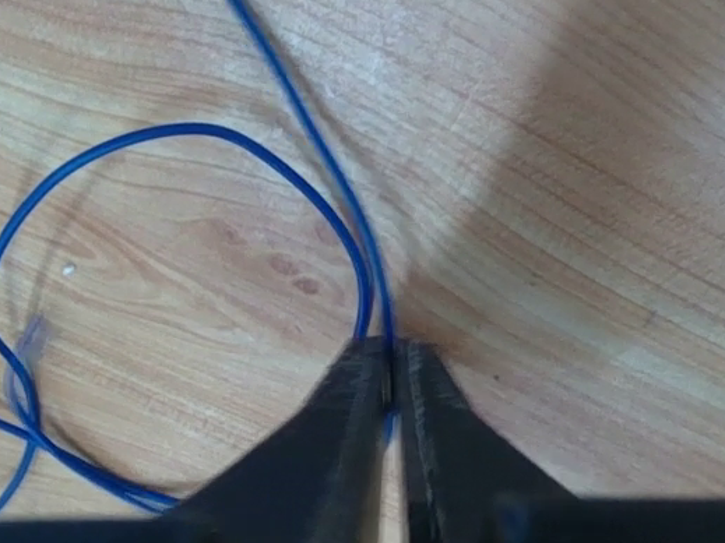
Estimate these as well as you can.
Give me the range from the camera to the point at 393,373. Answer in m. The camera is 0.137 metres from the point at 393,373.
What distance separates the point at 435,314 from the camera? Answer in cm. Approximately 15.1 centimetres.
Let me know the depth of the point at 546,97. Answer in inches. It's roughly 5.1 inches from the lens.
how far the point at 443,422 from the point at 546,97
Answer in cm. The distance is about 5.4 centimetres.
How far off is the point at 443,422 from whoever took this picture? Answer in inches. Depth: 4.1 inches.
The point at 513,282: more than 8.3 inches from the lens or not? No
